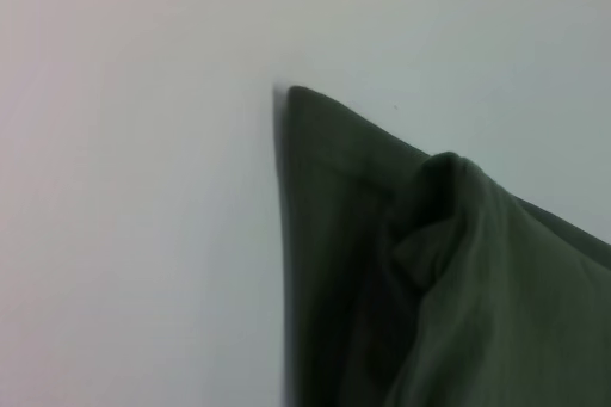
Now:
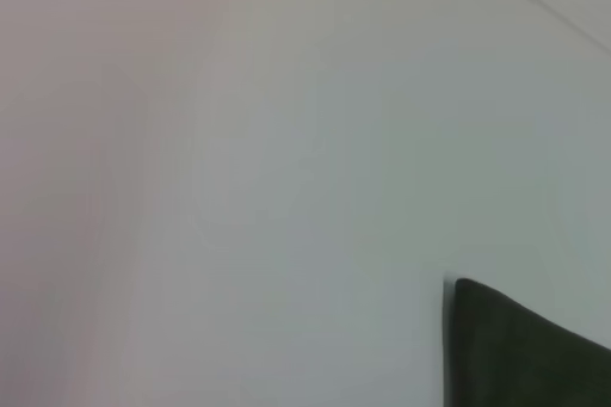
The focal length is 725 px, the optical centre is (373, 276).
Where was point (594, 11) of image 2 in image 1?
out of view
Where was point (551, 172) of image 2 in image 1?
out of view
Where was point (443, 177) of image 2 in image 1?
out of view
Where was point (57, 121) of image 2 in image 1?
out of view
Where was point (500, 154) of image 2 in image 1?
out of view
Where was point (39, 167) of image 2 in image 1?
out of view
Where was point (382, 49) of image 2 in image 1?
out of view
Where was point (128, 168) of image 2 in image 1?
out of view
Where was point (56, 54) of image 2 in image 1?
out of view
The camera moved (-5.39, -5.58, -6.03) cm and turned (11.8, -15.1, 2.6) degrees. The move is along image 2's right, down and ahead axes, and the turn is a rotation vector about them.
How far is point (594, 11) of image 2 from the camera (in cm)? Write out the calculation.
Same point in image 1: out of view, so can't triangulate
Depth by eye ≈ 39.2 cm
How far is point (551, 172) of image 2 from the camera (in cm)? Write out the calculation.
Same point in image 1: out of view, so can't triangulate
Depth by eye ≈ 31.5 cm
